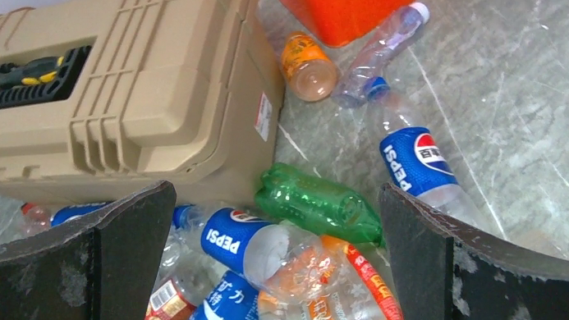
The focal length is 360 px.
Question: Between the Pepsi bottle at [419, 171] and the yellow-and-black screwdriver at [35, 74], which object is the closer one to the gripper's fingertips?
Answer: The Pepsi bottle.

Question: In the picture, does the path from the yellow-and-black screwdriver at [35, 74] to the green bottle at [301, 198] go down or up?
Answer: Down.

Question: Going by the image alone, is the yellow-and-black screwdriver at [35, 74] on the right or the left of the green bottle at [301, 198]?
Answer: Left.

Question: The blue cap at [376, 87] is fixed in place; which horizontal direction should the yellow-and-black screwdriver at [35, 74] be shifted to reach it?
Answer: Right.

